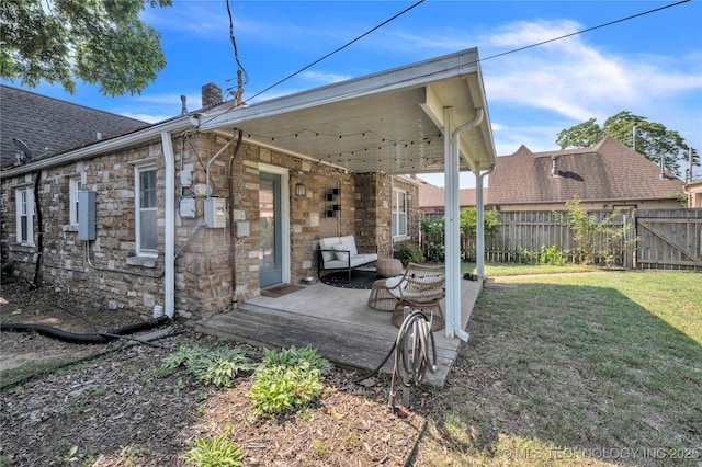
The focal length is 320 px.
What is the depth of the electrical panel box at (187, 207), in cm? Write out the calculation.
Endpoints: (187, 196), (187, 218)
Real span ≈ 28.2 cm
Span in the image = 218 - 196 = 22 px
Depth = focal length * real span / span in the image = 320 * 28.2 / 22 = 410.2 cm
